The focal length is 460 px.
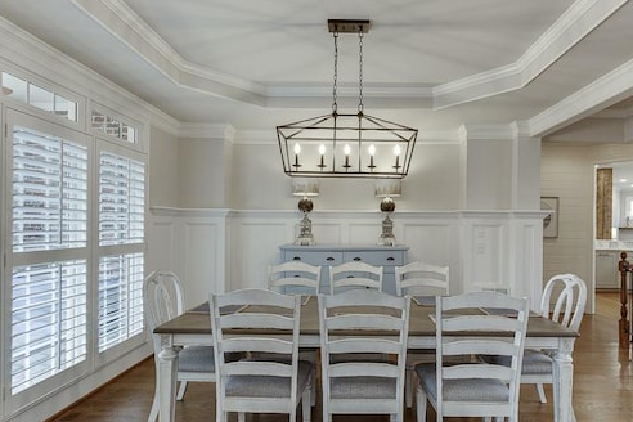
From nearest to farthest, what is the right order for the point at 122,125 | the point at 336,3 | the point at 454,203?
the point at 336,3
the point at 122,125
the point at 454,203

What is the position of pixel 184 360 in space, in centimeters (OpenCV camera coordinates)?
(-83, 95, 297)

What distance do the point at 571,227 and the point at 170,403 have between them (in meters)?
6.67

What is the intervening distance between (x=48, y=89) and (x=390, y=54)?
2.52 meters

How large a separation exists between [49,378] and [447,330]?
2.71 metres

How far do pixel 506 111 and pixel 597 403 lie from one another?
2.81m

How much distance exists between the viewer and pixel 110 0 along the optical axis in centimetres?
291

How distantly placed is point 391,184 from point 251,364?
3.54 metres

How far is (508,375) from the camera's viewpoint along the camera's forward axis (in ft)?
7.80

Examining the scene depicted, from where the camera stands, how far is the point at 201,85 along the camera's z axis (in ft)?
14.0

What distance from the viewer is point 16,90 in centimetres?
303

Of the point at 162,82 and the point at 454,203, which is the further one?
the point at 454,203

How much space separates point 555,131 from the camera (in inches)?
209

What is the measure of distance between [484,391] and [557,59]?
2363mm

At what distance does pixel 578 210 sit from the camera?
713 centimetres

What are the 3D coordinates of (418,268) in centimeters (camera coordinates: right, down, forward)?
(90, 50, 401)

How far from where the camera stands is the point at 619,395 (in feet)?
11.7

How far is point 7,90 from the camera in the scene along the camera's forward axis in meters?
2.95

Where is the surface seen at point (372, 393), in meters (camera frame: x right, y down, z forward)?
(0.31, 0.99, 2.47)

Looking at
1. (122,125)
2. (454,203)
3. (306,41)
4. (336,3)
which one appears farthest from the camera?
(454,203)

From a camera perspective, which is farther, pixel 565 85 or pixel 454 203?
pixel 454 203

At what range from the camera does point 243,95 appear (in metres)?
4.59

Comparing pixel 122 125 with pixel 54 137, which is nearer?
pixel 54 137
